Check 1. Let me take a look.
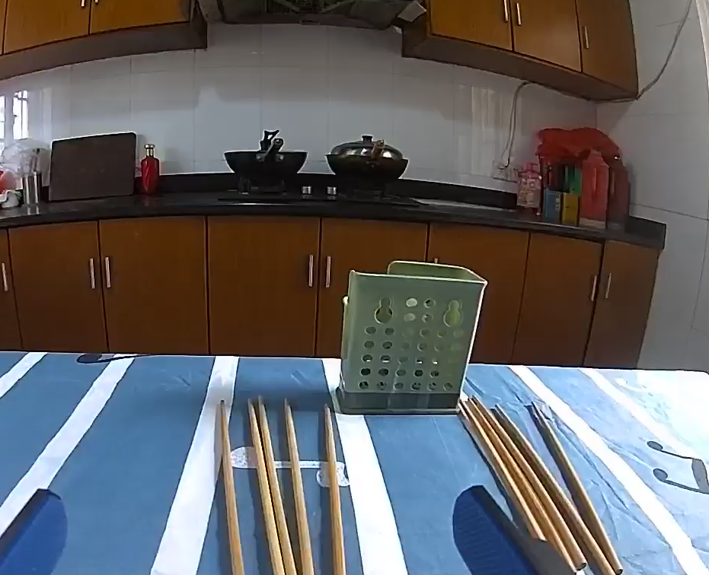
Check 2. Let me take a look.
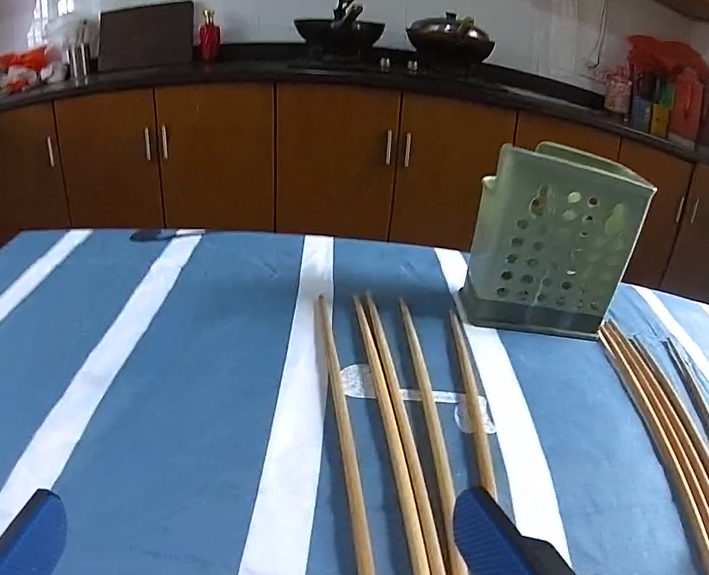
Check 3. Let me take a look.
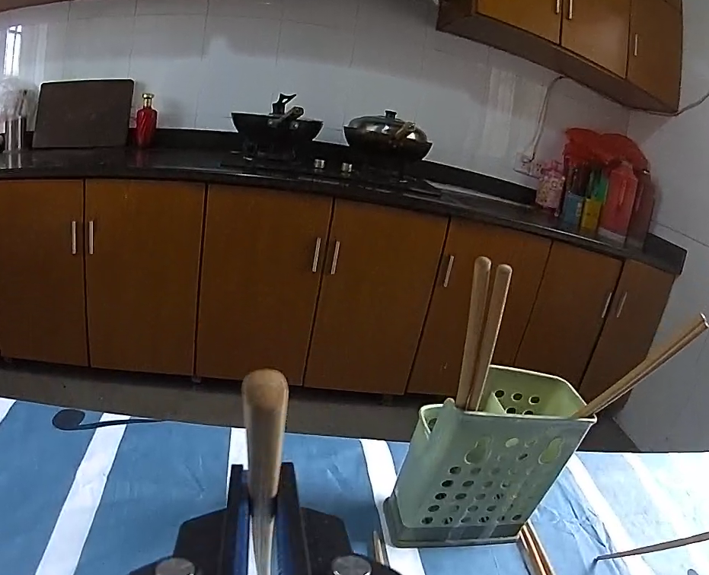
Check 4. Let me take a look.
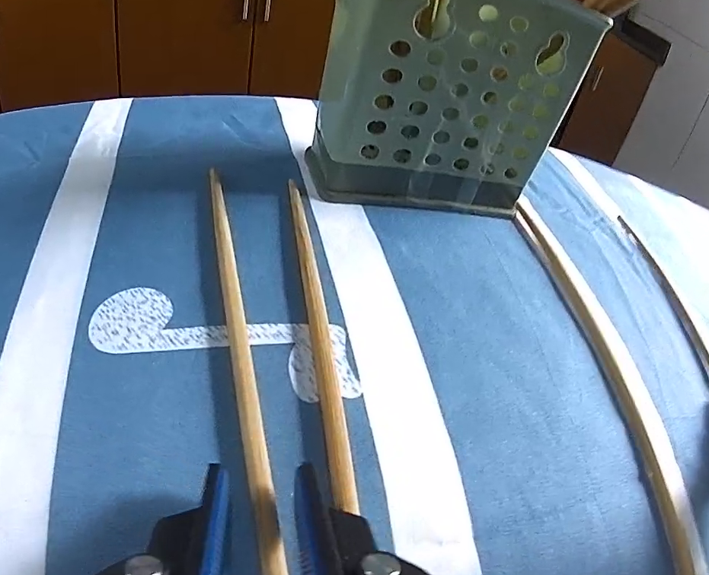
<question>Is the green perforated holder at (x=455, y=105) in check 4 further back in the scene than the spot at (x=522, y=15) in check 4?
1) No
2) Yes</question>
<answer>2</answer>
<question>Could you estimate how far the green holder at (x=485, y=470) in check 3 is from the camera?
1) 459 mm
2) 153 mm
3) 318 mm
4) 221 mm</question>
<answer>3</answer>
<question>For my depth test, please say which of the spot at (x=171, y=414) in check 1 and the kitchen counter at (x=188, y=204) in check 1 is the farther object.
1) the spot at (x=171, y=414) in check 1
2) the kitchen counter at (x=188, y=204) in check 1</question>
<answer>2</answer>
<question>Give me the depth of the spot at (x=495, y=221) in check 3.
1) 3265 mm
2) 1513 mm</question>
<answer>2</answer>
